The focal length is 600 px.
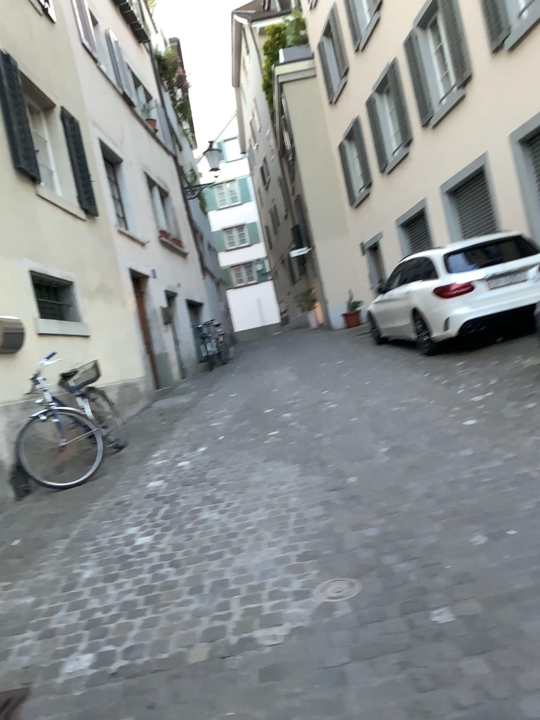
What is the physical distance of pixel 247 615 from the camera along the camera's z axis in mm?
2371

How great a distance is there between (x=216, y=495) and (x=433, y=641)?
215 cm

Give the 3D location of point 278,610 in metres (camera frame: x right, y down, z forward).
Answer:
(0.04, 1.02, 2.36)

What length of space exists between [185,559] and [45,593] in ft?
2.34

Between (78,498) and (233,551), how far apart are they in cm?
195

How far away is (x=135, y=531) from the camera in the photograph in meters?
3.55

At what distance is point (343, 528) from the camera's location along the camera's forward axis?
9.86 feet

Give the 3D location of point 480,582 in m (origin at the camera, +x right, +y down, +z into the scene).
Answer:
(0.80, 0.86, 2.26)

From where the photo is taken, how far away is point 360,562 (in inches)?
103

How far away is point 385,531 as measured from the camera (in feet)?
9.40

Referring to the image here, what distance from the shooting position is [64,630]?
2586 mm

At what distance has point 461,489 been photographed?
3160 millimetres

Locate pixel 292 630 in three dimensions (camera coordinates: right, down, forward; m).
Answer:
(0.09, 1.02, 2.21)

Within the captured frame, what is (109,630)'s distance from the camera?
2.50 metres

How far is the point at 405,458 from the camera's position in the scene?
3869mm
